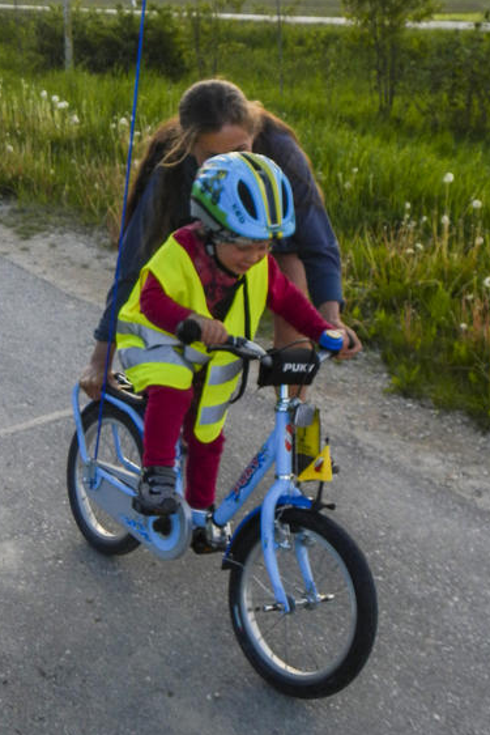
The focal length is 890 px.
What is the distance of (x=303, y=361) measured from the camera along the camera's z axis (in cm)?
262

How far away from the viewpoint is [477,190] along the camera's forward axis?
694 centimetres

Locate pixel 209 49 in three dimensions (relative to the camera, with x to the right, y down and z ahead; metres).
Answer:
(-0.66, -5.91, 16.77)

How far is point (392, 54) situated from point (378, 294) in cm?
816

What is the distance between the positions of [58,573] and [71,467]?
43 centimetres

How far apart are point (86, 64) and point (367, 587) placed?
50.6 ft

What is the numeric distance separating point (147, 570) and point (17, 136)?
6969mm

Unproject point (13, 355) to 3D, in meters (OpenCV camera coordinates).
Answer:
(-1.40, -0.07, 5.37)

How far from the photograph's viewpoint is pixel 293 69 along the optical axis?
18.2 meters

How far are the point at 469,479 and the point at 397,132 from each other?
26.8 ft

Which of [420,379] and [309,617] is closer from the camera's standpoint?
[309,617]

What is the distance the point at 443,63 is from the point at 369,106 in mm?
1679

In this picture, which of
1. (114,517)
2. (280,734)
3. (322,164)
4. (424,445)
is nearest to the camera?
(280,734)

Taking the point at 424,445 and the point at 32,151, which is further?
the point at 32,151

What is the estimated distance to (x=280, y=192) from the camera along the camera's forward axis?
2.59m

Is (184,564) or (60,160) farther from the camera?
(60,160)

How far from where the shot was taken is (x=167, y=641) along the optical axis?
3.10 metres

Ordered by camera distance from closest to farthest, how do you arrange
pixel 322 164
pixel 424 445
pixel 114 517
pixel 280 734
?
pixel 280 734, pixel 114 517, pixel 424 445, pixel 322 164

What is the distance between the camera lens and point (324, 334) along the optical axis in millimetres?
2656

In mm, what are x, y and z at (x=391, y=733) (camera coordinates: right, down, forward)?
(456, 1140, 2753)

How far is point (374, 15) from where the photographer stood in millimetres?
12599

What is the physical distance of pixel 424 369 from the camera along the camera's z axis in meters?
5.18

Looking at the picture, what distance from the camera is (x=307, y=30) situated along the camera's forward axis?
21126 millimetres
